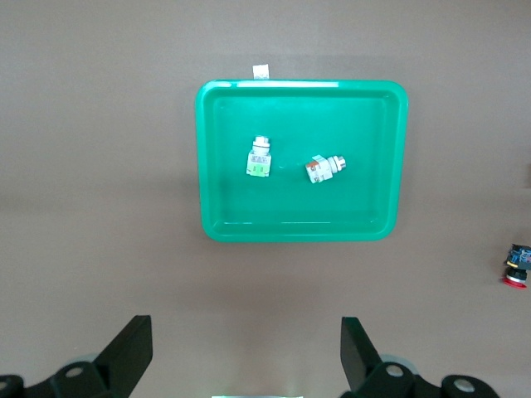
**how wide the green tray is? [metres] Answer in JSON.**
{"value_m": 0.328}

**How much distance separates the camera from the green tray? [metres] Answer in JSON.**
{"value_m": 0.531}

